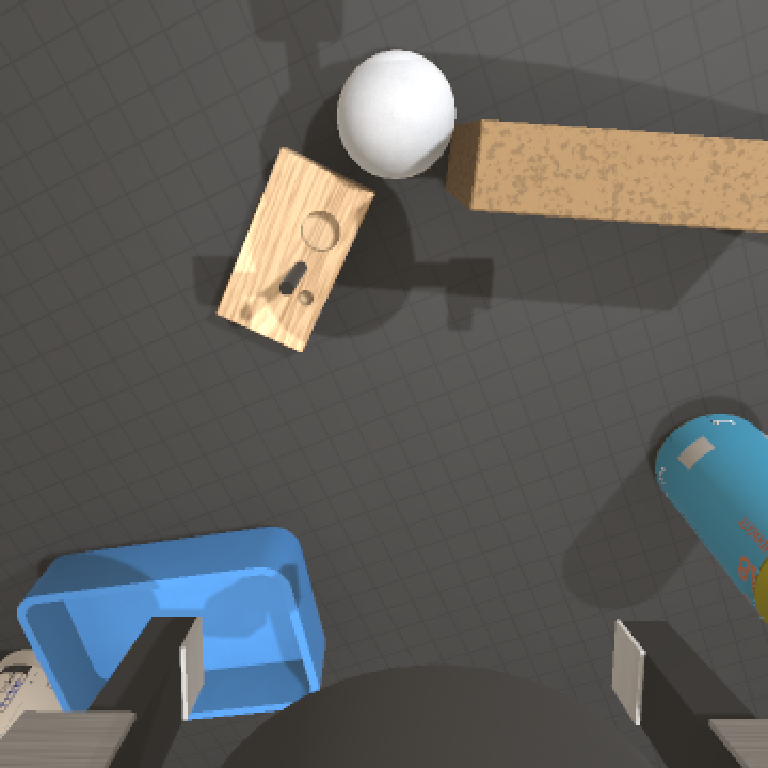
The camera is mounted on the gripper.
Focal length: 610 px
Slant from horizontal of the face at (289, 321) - 0°
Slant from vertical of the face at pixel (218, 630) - 90°
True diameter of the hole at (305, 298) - 9 millimeters
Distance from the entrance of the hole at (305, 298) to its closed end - 8 millimeters
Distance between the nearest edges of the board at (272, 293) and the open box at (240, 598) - 135 millimeters
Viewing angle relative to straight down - 22°
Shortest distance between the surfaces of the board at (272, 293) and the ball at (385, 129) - 11 millimeters
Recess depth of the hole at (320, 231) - 8 millimeters
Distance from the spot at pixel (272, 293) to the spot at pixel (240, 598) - 229 millimeters
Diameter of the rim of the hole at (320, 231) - 21 millimeters
